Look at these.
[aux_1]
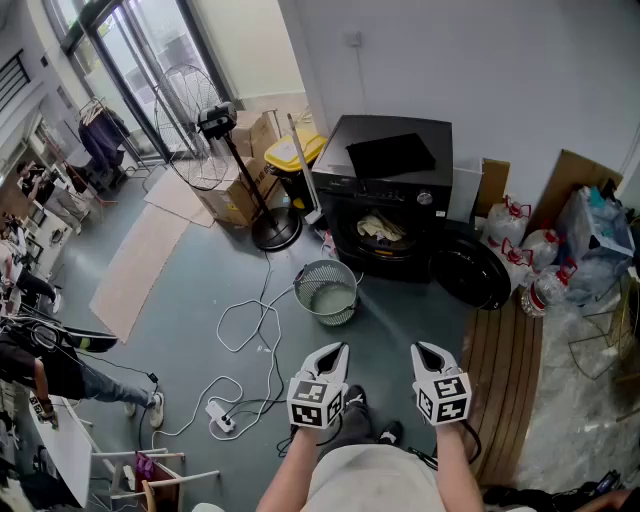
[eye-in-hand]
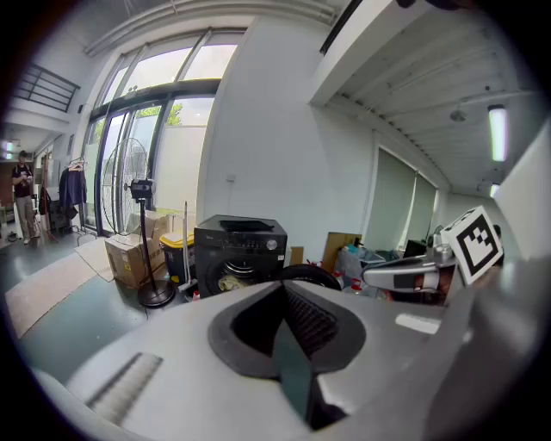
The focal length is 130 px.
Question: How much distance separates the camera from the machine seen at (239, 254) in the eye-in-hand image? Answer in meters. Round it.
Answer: 0.8

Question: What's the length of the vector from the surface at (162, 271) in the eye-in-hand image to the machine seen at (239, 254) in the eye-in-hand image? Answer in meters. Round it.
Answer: 1.3

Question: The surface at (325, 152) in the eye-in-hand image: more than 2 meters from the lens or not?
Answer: No.

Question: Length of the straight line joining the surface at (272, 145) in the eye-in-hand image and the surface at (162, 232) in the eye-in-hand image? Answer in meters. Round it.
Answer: 1.7

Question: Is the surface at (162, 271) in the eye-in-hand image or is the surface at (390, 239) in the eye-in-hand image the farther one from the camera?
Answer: surface at (390, 239) in the eye-in-hand image

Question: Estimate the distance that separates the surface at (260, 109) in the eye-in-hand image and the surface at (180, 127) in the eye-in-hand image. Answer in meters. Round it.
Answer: 1.2

